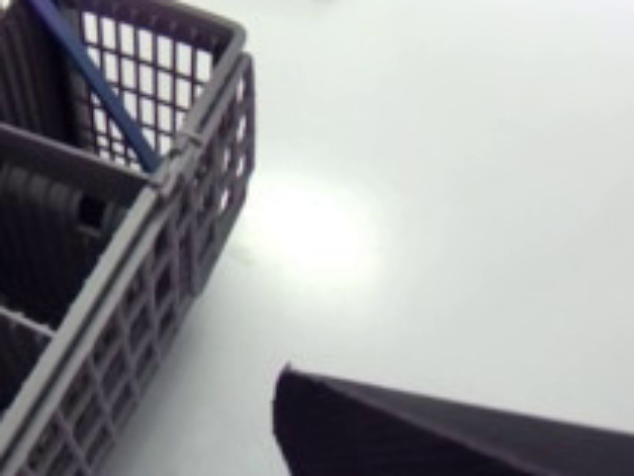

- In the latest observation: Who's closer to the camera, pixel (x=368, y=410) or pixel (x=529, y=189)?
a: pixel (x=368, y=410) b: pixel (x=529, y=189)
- a
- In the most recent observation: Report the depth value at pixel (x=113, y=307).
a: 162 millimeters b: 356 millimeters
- a
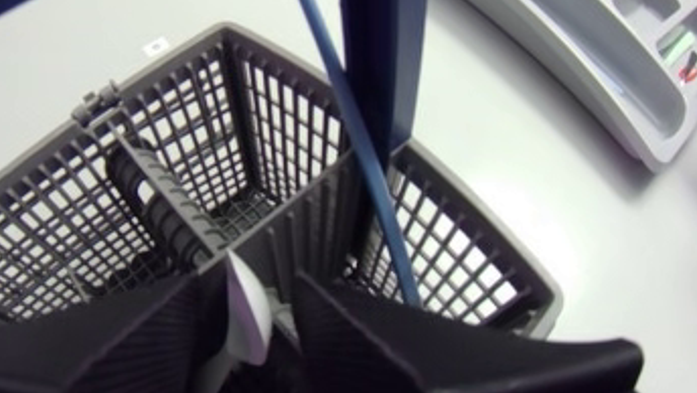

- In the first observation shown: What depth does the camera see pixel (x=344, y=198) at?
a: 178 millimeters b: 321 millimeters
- b
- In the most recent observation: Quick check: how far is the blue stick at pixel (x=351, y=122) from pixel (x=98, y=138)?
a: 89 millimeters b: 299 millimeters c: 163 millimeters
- a
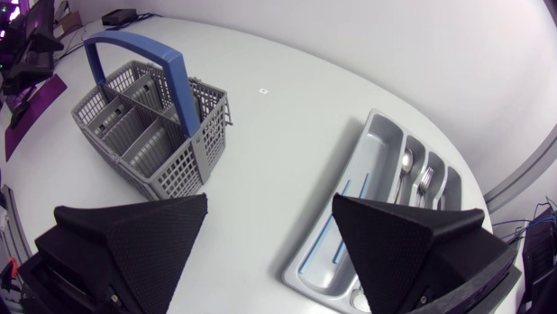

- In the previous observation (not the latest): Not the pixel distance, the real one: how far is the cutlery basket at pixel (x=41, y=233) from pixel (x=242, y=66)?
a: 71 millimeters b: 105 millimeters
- b
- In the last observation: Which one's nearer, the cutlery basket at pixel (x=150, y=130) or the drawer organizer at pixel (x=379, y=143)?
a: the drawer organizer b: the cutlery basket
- b
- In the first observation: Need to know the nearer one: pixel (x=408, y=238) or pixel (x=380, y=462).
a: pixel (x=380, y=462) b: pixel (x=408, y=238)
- a
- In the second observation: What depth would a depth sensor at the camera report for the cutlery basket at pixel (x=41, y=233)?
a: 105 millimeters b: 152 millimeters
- b
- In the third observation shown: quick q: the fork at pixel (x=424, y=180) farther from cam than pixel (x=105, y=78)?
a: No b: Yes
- b
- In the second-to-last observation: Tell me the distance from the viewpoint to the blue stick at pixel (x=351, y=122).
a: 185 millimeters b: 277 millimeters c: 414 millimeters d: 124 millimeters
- d
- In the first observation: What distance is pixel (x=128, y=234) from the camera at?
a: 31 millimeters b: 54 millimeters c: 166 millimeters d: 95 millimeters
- c
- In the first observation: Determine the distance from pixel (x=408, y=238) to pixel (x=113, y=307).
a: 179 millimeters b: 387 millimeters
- a
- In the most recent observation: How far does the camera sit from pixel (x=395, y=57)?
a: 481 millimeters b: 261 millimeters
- a
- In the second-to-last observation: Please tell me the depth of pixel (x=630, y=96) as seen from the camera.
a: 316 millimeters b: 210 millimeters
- a
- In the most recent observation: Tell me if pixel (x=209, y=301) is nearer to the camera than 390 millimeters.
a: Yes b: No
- a
